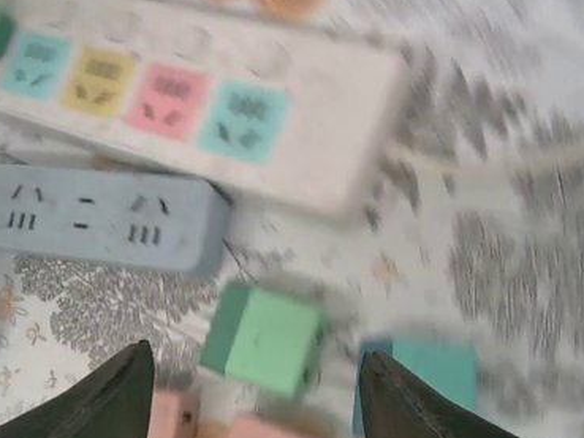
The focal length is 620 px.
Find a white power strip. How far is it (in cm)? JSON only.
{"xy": [276, 111], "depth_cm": 27.7}
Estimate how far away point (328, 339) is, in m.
0.281
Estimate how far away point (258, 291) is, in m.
0.267
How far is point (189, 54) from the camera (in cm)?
29.7
